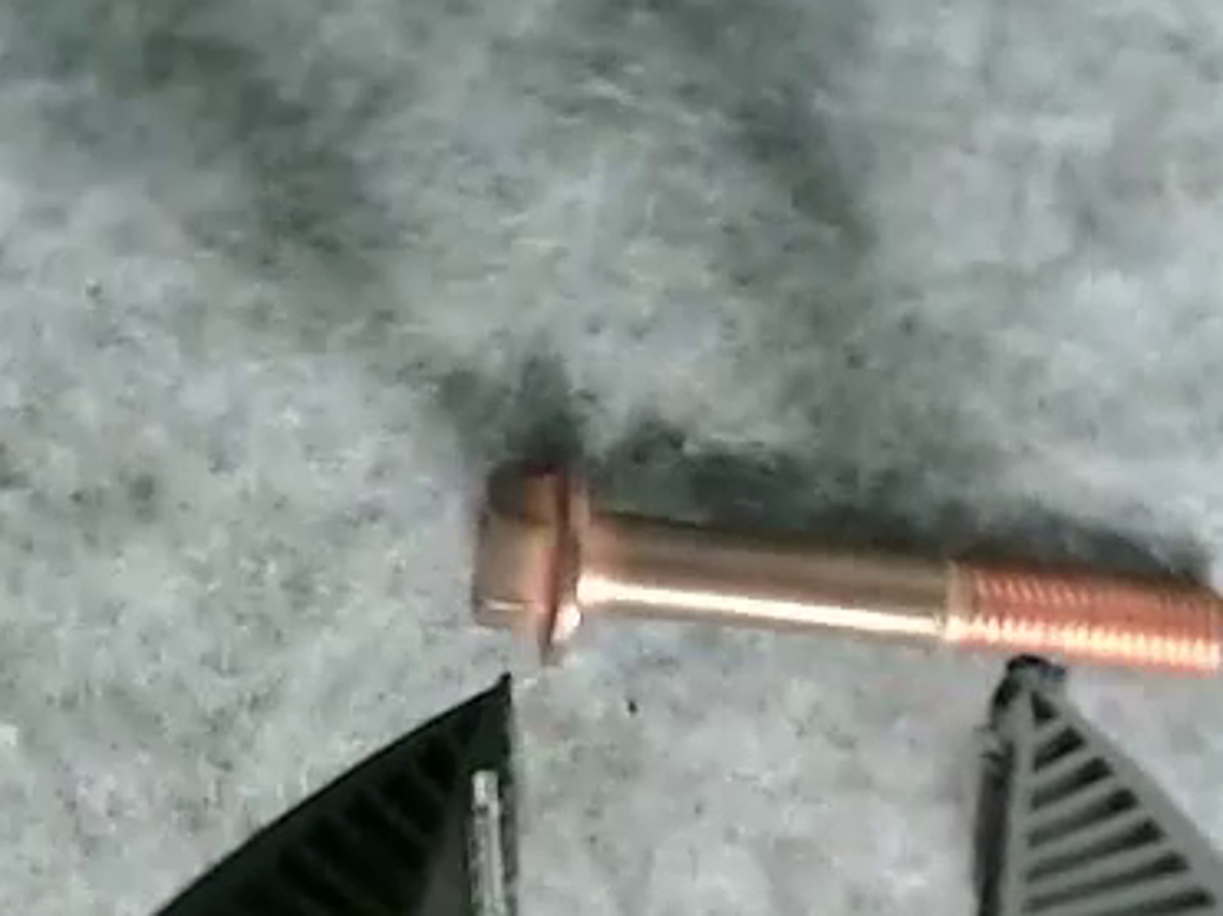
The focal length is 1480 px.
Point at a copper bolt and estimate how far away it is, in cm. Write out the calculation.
Pixel: (829, 594)
Opposite edges: (477, 550), (1195, 674)
Apparent size = √((1195 − 477)² + (674 − 550)²) = 729 px
Physical size ≈ 7.9 cm
Distance from the camera = focal length × physical size ÷ apparent size = 1480 × 7.9 ÷ 729 = 16.0 cm
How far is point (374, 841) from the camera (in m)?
0.11
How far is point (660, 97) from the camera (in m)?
0.15
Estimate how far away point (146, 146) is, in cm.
14.9
